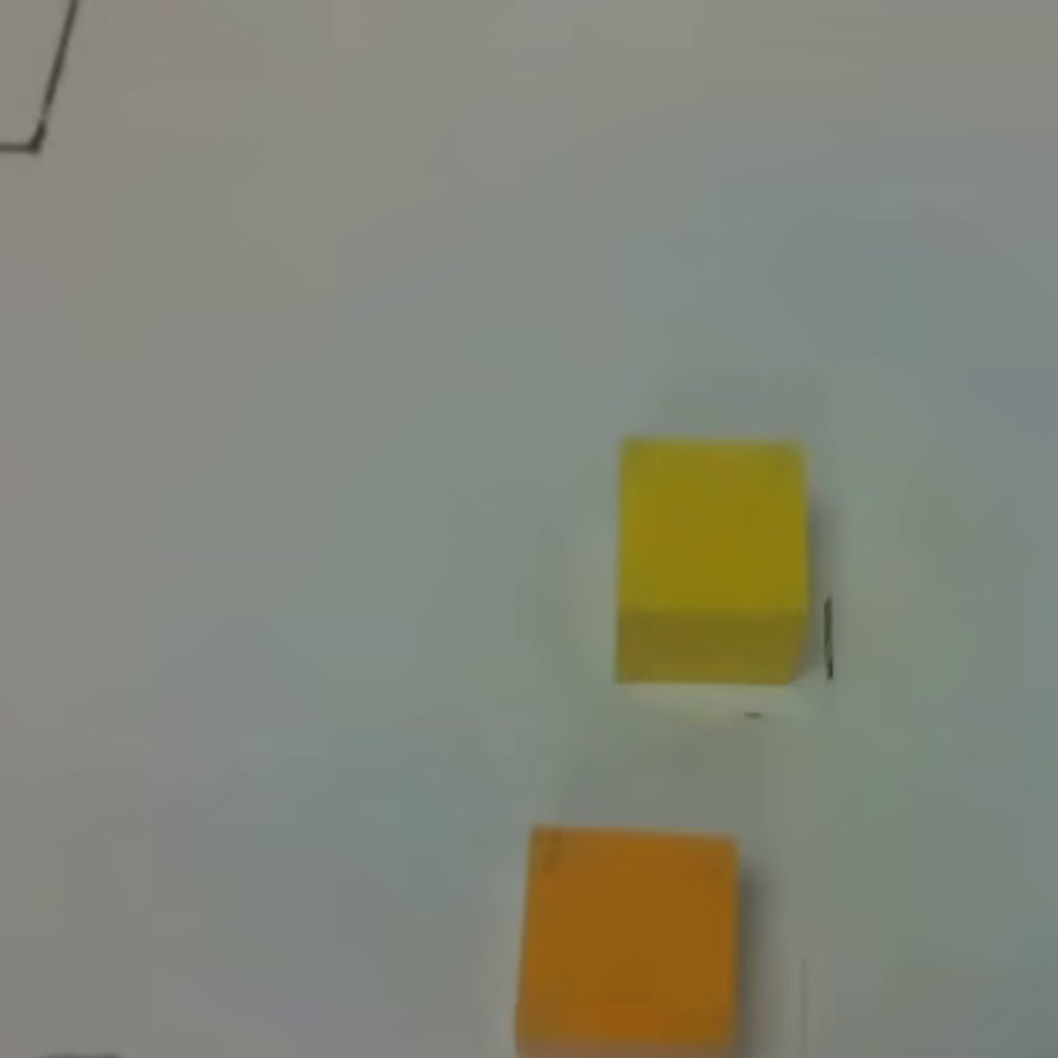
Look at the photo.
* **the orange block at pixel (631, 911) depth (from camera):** 0.324 m
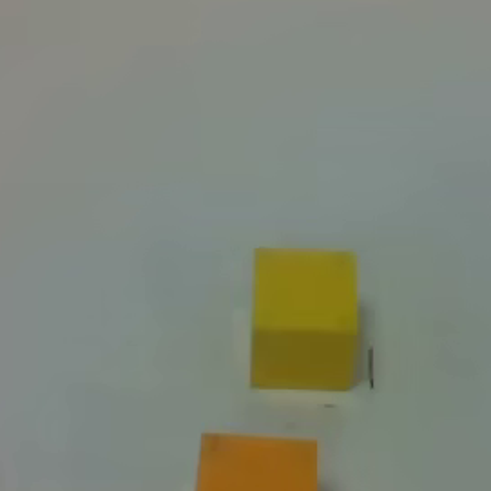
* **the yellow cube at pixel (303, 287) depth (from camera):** 0.426 m
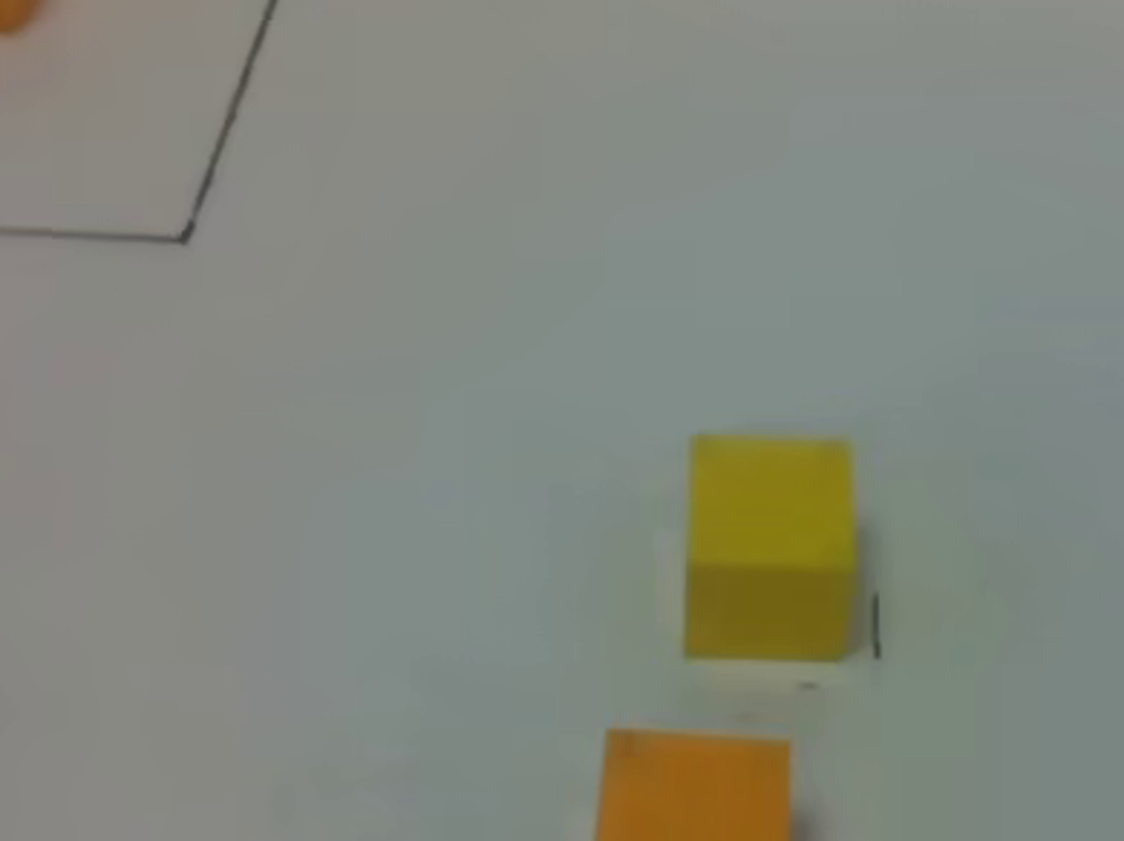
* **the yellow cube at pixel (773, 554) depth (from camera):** 0.415 m
